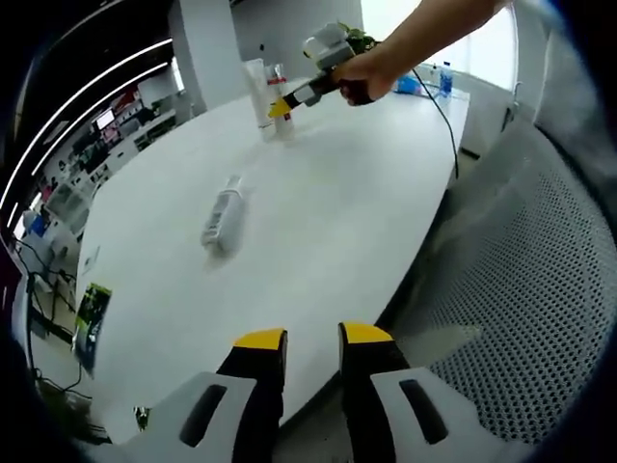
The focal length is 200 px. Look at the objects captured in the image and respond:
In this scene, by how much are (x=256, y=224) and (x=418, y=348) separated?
0.215 m

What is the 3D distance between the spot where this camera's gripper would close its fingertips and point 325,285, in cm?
5.7

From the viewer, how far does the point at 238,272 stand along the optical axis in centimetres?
19.8

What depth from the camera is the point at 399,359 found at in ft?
0.205

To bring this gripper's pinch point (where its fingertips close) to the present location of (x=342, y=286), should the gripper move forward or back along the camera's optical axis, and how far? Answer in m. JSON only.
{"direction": "forward", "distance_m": 0.053}

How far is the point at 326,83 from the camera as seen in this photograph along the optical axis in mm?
252

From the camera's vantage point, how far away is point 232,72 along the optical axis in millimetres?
2095

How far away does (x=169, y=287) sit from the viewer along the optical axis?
7.55 inches

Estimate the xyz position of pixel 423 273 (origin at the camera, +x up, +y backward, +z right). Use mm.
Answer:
(-42, -185, 114)

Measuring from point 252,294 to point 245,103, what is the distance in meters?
0.931

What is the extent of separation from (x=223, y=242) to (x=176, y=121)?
2.209 metres

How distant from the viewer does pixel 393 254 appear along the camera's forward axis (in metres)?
0.192

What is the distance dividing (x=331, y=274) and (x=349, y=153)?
22.9 centimetres

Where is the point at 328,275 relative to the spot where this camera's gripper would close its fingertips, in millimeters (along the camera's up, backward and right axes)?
(10, -62, 17)

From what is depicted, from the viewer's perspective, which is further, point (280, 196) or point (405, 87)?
point (405, 87)

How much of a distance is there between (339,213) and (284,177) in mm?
115

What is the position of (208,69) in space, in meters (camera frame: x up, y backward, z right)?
(2.146, -1.805, -1.375)

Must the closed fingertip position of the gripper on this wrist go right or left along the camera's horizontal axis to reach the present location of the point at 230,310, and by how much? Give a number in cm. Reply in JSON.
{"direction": "left", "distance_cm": 7.4}

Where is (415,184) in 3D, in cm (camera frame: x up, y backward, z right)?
(6.7, -26.0, 14.6)

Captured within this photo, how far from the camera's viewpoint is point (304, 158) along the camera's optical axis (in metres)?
0.331

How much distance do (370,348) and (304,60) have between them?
10.089 ft

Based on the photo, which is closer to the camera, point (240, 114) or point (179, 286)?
point (179, 286)

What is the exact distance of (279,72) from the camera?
0.326m

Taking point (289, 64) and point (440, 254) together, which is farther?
point (289, 64)

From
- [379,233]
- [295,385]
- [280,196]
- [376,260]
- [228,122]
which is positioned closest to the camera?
[295,385]

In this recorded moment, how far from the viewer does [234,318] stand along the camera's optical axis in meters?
0.166

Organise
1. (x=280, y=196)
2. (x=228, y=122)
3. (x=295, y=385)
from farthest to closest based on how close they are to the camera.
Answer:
(x=228, y=122)
(x=280, y=196)
(x=295, y=385)
